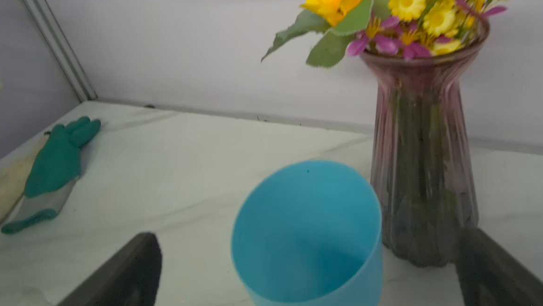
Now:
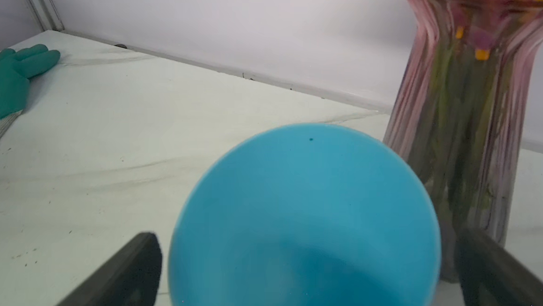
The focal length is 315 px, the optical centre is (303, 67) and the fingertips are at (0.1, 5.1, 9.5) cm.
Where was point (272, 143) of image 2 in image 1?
[281, 182]
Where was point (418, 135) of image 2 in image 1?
[391, 155]
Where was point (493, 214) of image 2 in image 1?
[456, 207]
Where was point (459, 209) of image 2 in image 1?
[431, 206]
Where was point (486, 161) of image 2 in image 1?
[442, 167]
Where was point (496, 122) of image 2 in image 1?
[442, 139]
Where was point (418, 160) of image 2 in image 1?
[395, 173]
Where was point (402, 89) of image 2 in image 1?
[376, 125]
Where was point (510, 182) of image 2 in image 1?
[467, 180]
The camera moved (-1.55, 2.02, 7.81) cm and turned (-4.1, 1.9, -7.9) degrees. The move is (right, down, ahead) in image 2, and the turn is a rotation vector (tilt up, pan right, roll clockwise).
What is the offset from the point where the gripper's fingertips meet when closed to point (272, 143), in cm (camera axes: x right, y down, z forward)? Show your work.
Match in image 1: (281, 182)
Lens distortion: small, but non-square pixels can throw off triangulation
Estimated depth ≈ 14.0 cm
Right of the camera ≈ -1.4 cm
Down from the camera ≈ 3.1 cm
From the fingertips = (right, down, depth) − fingertips = (-1.4, 3.1, 14.0) − (0.1, 5.1, 9.5) = (-1.5, -2.0, 4.5) cm
Would the fingertips close on that exact spot? no
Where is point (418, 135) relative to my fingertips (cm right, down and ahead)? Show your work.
Match in image 1: (391, 155)
Lens distortion: small
Without the rotation = (391, 155) rotated by (4.1, -1.9, 7.9) degrees = (367, 141)
Shift in x = 367 − 418 = -51 px
Pixels from centre = 367 − 303 = 64 px
Depth = (focal length × move right − pixels from centre × move ahead) ÷ shift = (315 × (-1.55) − 64 × 7.81) ÷ (-51) = (-488.25 − 499.84) ÷ (-51) = -988.09 ÷ (-51) = 19.4 cm
Right of the camera ≈ 7.1 cm
Down from the camera ≈ 3.9 cm
From the fingertips = (right, down, depth) − fingertips = (7.1, 3.9, 19.4) − (0.1, 5.1, 9.5) = (7.0, -1.2, 9.9) cm
Would the fingertips close on that exact spot? no
